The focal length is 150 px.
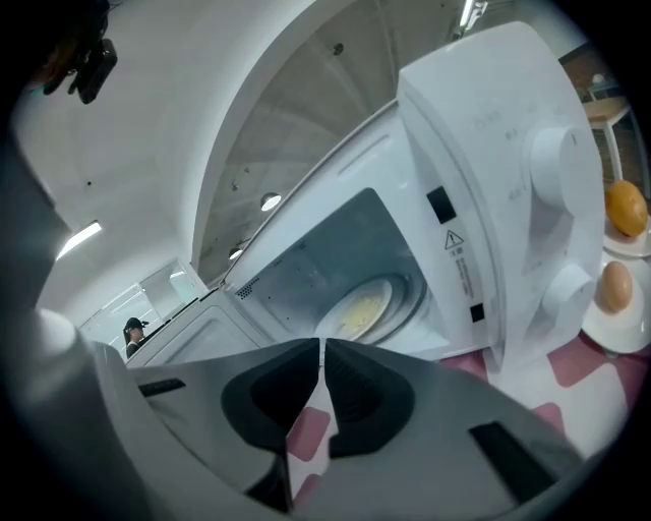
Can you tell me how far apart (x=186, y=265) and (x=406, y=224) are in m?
3.46

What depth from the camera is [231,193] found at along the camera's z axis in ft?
9.62

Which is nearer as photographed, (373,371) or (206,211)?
(373,371)

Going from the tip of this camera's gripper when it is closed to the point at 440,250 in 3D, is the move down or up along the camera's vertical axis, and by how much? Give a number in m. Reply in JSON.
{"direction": "up", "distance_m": 0.060}

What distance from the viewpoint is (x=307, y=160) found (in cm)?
378.2

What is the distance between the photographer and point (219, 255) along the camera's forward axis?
3.92 metres

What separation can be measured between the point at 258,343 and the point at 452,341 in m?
0.29

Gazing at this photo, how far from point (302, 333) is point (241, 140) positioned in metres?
3.17

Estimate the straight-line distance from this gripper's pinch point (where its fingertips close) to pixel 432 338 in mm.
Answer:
136

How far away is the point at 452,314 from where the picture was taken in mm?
106

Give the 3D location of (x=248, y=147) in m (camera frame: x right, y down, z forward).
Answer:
(-1.416, -2.125, 2.284)

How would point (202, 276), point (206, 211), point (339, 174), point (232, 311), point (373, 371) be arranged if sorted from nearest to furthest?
point (373, 371), point (339, 174), point (232, 311), point (206, 211), point (202, 276)

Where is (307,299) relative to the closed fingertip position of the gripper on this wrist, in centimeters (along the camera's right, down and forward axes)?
(-3.8, 4.7, 28.6)

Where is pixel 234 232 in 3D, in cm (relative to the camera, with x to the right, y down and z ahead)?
(-268.3, -85.8, 412.0)

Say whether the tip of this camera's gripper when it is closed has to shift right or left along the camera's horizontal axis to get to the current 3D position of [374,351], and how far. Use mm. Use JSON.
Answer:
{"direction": "right", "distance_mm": 35}

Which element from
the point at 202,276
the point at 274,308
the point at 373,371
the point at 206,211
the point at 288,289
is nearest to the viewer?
the point at 373,371

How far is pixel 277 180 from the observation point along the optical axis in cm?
360.5

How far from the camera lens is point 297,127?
252.8 centimetres

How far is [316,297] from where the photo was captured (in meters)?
0.41

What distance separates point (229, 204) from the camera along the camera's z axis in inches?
121.62

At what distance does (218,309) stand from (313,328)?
0.20 meters

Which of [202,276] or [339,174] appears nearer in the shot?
[339,174]

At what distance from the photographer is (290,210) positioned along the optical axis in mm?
120

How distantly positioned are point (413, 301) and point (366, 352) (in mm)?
163

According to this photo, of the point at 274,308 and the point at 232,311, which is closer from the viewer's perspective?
the point at 232,311

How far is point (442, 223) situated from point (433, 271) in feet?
0.12

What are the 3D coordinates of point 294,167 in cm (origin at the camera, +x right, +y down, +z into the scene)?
(-79.8, -245.6, 359.5)
